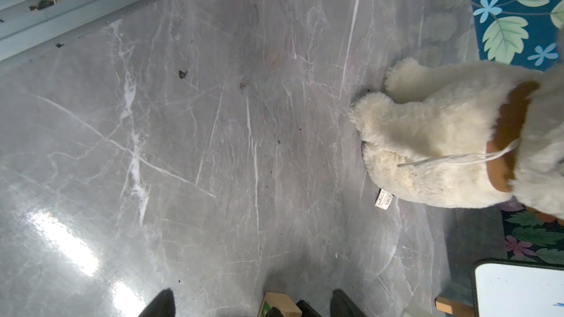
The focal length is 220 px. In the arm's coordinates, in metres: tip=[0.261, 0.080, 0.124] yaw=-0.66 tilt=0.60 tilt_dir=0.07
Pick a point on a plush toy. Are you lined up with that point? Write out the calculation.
Plush toy: pixel (469, 131)
Where the gripper would land if it went straight down: (199, 227)
Error right in the image ≈ 0.188 m
Error up in the image ≈ 0.078 m
Image right, in the arm's axes = (cos(yaw), sin(yaw)) = (cos(-0.66), sin(-0.66)) = (0.790, -0.613)
Image up, in the arm's axes = (-sin(yaw), cos(yaw)) = (0.613, 0.790)
Move = error right × image right + error up × image up = 0.188 × (0.790, -0.613) + 0.078 × (0.613, 0.790) = (0.196, -0.054) m
Target = tip + move = (0.261, 0.080) + (0.196, -0.054) = (0.457, 0.026) m
Length of the move = √(0.196² + (-0.054)²) = 0.203 m
Lined up (within 0.02 m)? 0.203 ≥ 0.02, so no
